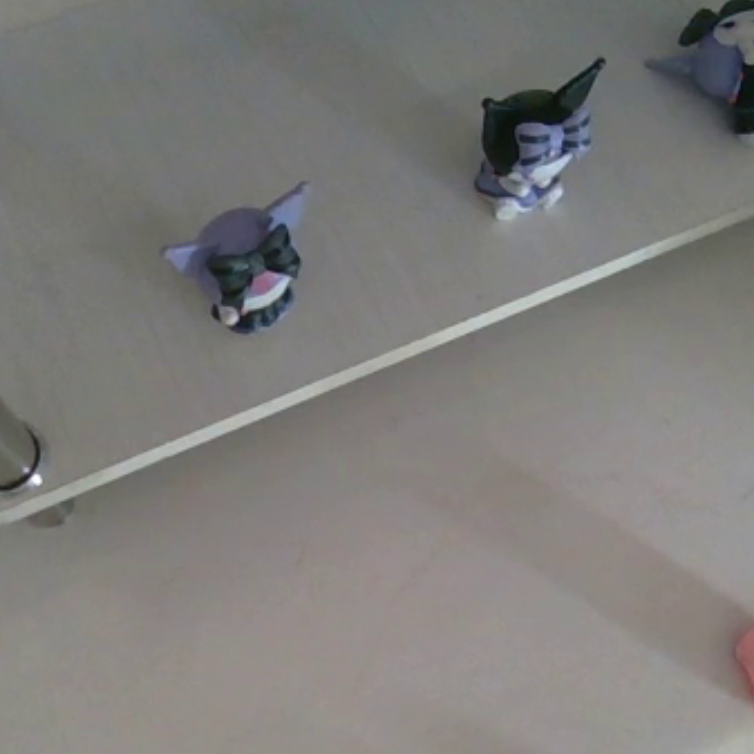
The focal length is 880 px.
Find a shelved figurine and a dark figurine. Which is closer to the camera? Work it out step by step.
Shelved figurine: at (535, 128), depth ≈ 31.6 cm
Dark figurine: at (739, 45), depth ≈ 35.6 cm
Depths: 31.6 < 35.6
Closer: shelved figurine
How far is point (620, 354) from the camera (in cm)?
42.3
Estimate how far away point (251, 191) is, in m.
0.360
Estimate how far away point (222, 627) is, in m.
0.376
